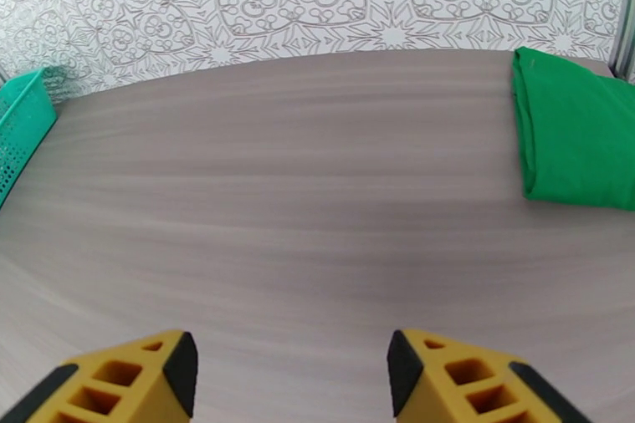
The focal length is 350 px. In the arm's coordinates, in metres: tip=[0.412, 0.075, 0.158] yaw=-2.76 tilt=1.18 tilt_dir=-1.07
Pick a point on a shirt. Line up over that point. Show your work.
Shirt: at (576, 135)
Spot straight below the gripper: (364, 382)
Error right in the picture ≈ 0.203 m
Error up in the picture ≈ 0.139 m
Picture right, in the arm's axes = (cos(yaw), sin(yaw)) = (cos(-2.76), sin(-2.76)) = (-0.928, -0.372)
Picture up, in the arm's axes = (-sin(yaw), cos(yaw)) = (0.372, -0.928)
Move = error right · picture right + error up · picture up = 0.203 · (-0.928, -0.372) + 0.139 · (0.372, -0.928) = (-0.137, -0.205) m
Goal = tip + move = (0.412, 0.075) + (-0.137, -0.205) = (0.275, -0.130) m
Length of the move = √((-0.137)² + (-0.205)²) = 0.247 m
Lined up before moving (within 0.02 m)? 0.247 ≥ 0.02, so no
